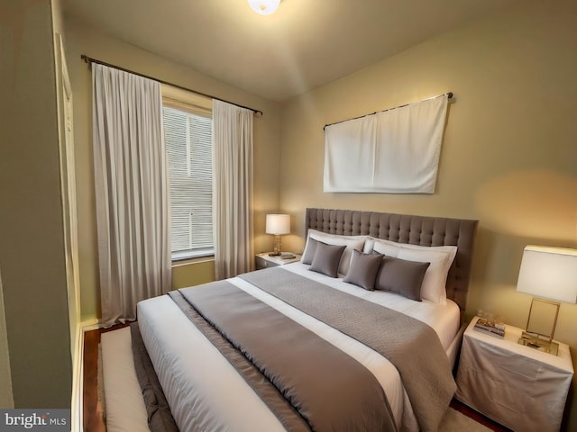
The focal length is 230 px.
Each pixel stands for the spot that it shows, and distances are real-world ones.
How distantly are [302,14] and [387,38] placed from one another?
2.89 ft

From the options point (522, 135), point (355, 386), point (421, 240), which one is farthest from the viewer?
point (421, 240)

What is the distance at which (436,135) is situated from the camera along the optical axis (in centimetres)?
222

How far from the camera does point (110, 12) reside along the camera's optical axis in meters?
2.04

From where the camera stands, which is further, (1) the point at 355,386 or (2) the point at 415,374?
(2) the point at 415,374

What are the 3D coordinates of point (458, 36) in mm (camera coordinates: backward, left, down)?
(-2086, -1523, -1612)

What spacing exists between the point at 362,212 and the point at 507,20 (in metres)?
1.98

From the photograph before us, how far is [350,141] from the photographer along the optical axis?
290 cm

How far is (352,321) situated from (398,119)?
6.85ft

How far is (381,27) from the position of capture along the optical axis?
6.93 feet

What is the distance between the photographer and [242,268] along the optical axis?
3.55m

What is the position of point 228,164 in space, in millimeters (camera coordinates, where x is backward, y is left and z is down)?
(-3262, 840, -727)

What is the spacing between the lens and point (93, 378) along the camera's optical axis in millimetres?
1812

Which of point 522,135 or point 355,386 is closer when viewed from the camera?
point 355,386

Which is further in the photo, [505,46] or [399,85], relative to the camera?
[399,85]

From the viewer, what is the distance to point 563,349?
5.24 ft

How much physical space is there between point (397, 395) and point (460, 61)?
267 centimetres

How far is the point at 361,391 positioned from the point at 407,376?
1.21ft

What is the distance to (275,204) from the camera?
13.1 ft

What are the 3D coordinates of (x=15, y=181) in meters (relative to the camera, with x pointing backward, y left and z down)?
(-0.74, 0.87, -0.11)

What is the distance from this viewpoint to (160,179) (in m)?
2.71

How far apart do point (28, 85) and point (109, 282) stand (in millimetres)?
2305

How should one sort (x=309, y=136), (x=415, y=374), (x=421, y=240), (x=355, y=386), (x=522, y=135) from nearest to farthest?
1. (x=355, y=386)
2. (x=415, y=374)
3. (x=522, y=135)
4. (x=421, y=240)
5. (x=309, y=136)
